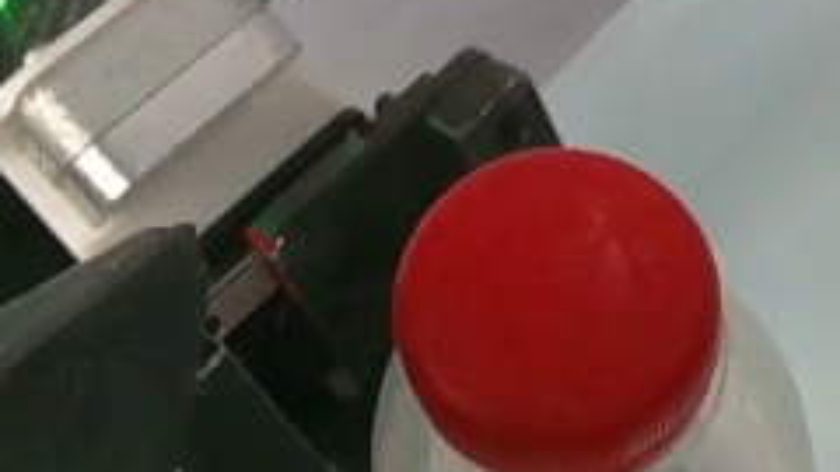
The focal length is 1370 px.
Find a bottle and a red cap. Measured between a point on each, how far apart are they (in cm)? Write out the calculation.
Bottle: pixel (593, 463), depth ~ 12.6 cm
Red cap: pixel (561, 281), depth ~ 13.0 cm
Offset in the image plane ~ 1.7 cm
Depth offset = 13.0 - 12.6 = 0.4 cm
Straight-line distance = sqrt(offset in the image plane**2 + depth offset**2) = sqrt(1.7**2 + 0.4**2) = 1.7 cm
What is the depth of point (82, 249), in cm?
23.5
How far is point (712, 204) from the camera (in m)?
0.717
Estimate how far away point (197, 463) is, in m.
0.252
